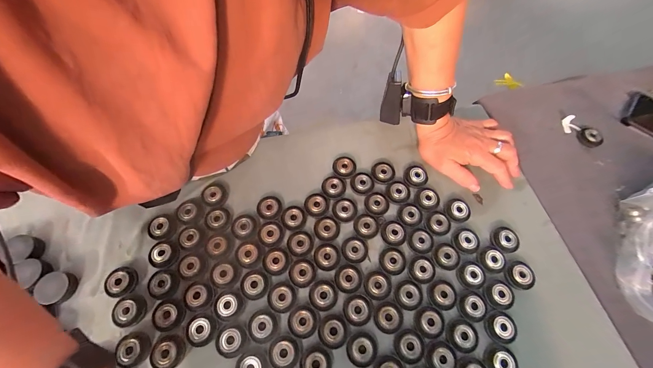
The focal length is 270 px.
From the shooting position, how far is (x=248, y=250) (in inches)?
12.68

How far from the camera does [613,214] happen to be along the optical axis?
1.185 feet

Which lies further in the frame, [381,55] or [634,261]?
[381,55]

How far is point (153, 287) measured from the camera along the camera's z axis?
0.303 m

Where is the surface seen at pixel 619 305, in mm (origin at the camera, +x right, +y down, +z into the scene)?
(332, 137, 311)

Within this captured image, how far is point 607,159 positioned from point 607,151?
0.012m

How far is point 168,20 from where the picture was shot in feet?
0.497

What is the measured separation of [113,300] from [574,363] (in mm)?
500

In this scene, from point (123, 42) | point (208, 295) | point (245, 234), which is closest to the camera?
point (123, 42)

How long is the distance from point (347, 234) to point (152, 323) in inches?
9.31

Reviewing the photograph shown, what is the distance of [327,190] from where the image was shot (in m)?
0.363

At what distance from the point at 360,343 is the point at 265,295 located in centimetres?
11.5

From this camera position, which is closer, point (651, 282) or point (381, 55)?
point (651, 282)

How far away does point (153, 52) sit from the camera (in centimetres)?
15.1

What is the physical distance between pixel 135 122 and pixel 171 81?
3.6cm

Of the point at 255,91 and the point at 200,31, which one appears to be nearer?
the point at 200,31

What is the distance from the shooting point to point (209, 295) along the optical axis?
1.004ft

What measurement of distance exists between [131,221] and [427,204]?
37.6 centimetres

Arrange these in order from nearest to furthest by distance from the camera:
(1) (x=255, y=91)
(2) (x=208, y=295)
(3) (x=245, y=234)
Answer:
(1) (x=255, y=91) → (2) (x=208, y=295) → (3) (x=245, y=234)

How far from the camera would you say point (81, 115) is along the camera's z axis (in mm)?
148

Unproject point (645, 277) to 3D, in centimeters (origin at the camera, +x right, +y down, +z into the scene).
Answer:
(36.2, 10.6, 31.1)

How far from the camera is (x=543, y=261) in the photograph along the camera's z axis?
33.3 centimetres

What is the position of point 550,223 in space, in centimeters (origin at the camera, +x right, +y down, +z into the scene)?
(29.4, 5.1, 36.0)
